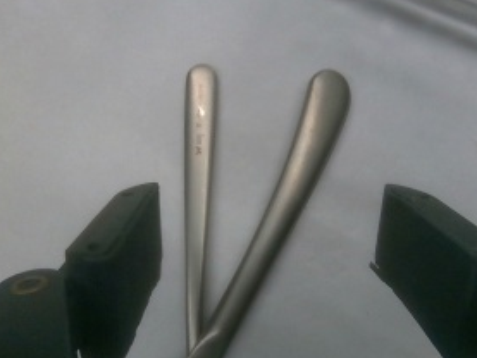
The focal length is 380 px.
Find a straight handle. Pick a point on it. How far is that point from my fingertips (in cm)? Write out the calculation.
Where the fingertips would meet: pixel (265, 204), depth ≈ 11.2 cm
Straight handle: pixel (200, 183), depth ≈ 15.1 cm
Ahead = object depth - fingertip depth = 15.1 - 11.2 = 3.9 cm
Right of the fingertips ≈ -2.3 cm
Down from the fingertips ≈ -0.6 cm
Total distance = √(ahead² + right² + down²) = √(3.9² + (-2.3)² + (-0.6)²) = 4.6 cm
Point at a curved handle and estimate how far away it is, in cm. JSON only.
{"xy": [293, 190], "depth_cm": 14.5}
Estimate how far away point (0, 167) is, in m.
0.161
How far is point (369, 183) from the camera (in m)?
0.145
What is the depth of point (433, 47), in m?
0.149
